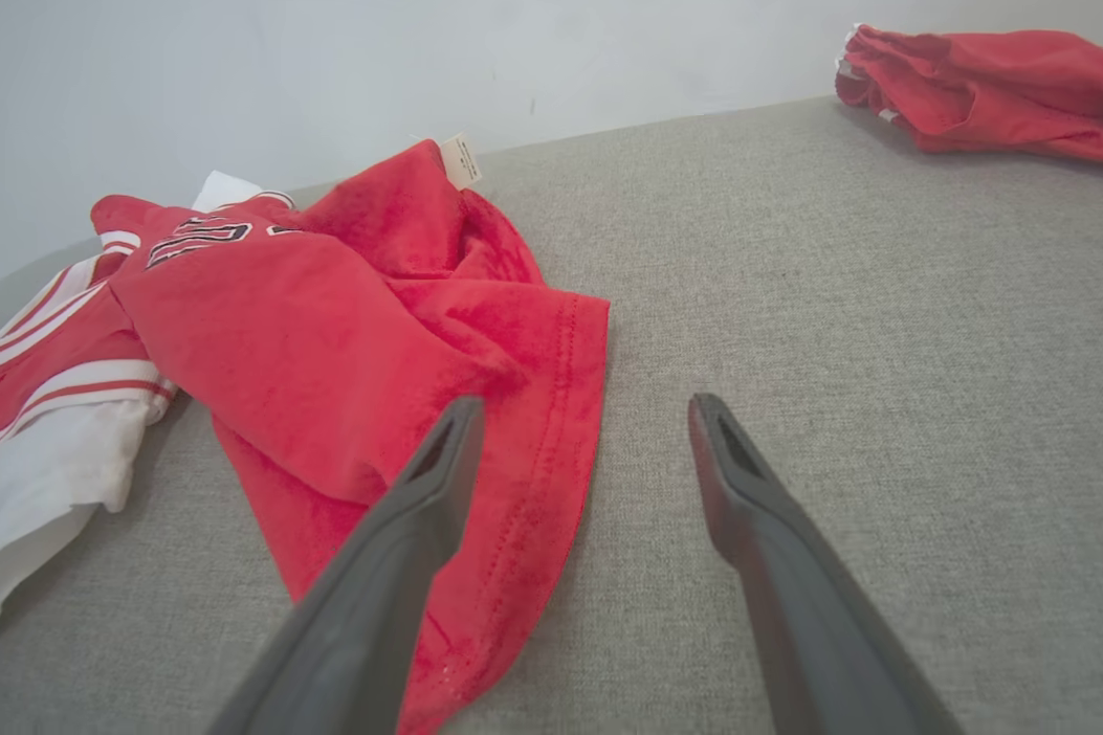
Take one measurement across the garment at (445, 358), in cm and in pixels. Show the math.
Real span ≈ 13.2 cm
Opposite edges: (241, 480), (559, 291)
Span in pixels = √((559 − 241)² + (480 − 291)²) = 370 px
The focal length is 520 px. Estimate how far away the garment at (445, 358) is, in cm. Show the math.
Distance = focal length × real span / span in pixels = 520 × 13.2 / 370 = 18.6 cm
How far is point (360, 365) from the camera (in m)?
0.18
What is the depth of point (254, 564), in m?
0.16
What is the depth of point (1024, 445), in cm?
14.6
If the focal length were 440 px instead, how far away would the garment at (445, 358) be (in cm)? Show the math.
Distance = focal length × real span / span in pixels = 440 × 13.2 / 370 = 15.7 cm
